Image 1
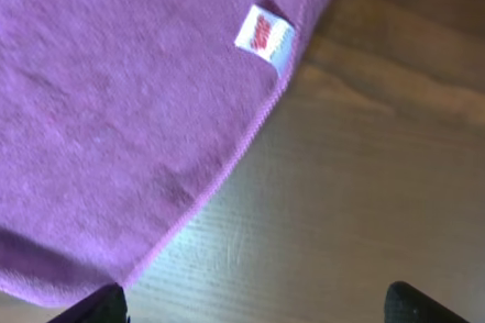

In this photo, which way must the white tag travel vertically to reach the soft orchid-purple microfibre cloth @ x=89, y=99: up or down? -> down
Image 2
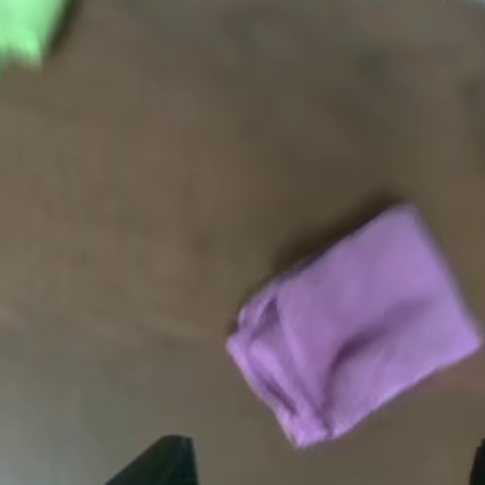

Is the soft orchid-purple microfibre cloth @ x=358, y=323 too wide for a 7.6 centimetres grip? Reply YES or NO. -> YES
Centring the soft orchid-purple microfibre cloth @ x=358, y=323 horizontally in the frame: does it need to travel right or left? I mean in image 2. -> left
